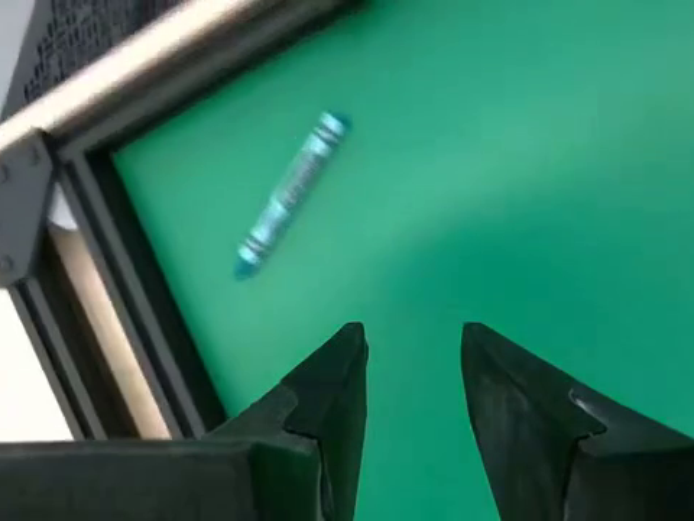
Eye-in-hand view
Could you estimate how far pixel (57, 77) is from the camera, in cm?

26.7

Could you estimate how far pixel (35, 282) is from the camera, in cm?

24.3

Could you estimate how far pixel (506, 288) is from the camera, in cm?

20.5

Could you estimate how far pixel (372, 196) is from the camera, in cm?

21.9

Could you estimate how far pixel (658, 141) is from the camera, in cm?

18.6

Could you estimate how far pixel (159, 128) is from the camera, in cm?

24.3

